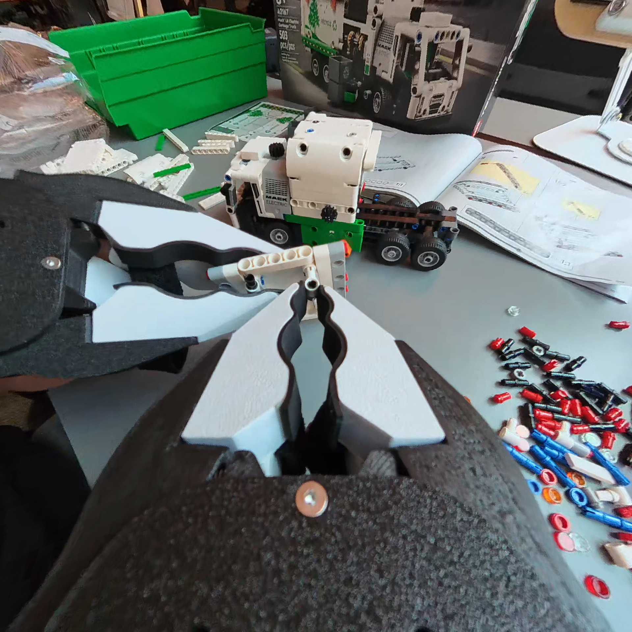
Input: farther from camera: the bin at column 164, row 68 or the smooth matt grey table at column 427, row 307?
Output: The bin.
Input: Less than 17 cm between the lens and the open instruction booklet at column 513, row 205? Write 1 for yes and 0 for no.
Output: 0
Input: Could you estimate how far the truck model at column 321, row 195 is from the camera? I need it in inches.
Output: ~8.3 in.
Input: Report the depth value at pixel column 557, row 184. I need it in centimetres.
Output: ~30.8 cm.
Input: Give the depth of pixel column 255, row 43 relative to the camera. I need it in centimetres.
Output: ~44.7 cm.
